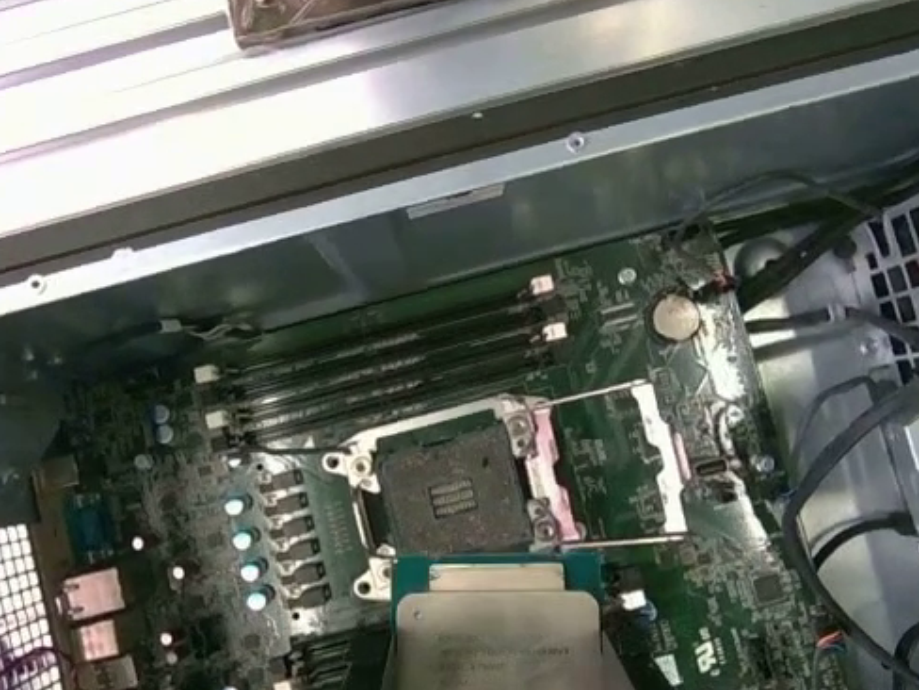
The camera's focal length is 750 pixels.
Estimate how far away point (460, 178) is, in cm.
18.4
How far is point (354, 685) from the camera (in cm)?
13.0
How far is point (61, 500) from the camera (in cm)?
31.4
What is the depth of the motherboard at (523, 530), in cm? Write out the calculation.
True size ~ 30.1 cm
Edge pixels: (71, 633), (780, 472)
Apparent size = sqrt((780 - 71)**2 + (633 - 472)**2) = 727 px
Distance from the camera = focal length * true size / apparent size = 750 * 30.1 / 727 = 31.1 cm
